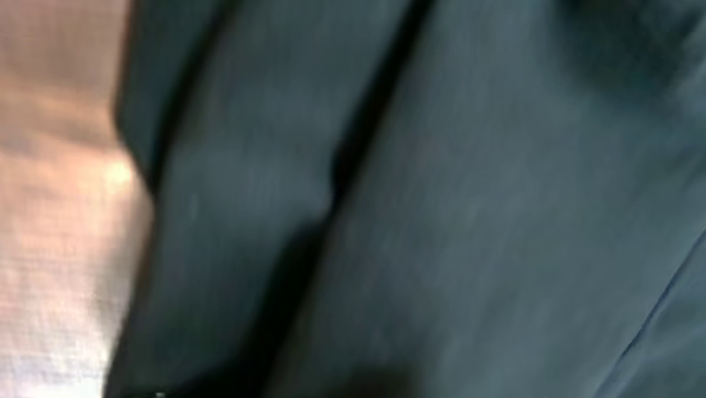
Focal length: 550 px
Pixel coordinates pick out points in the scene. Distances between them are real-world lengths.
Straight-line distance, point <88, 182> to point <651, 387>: 7.5 inches.
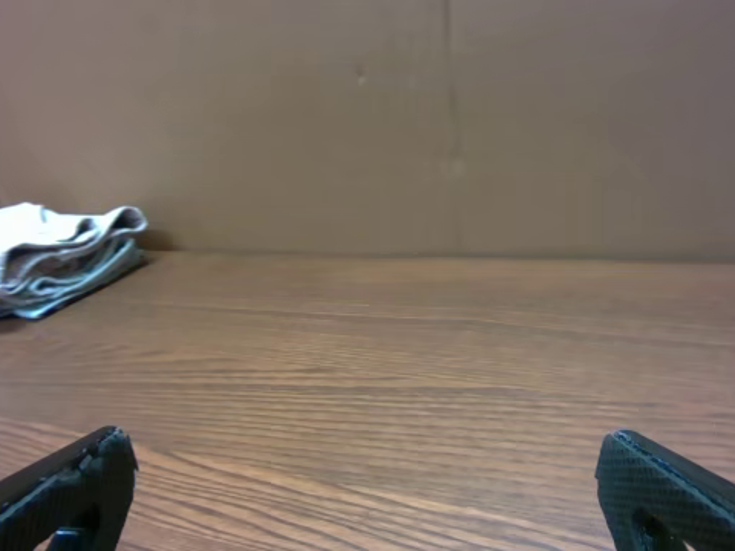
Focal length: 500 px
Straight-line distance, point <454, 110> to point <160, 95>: 15.4 inches.
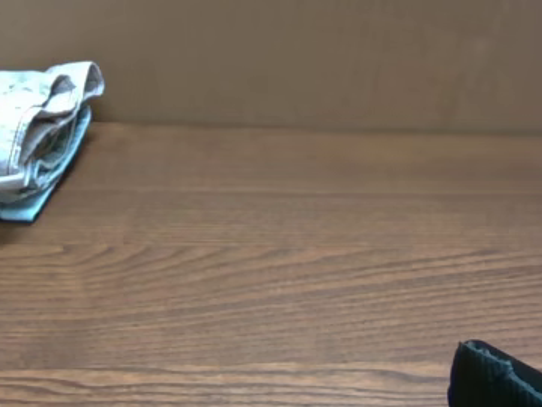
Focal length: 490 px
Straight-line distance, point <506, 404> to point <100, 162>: 19.0 inches.
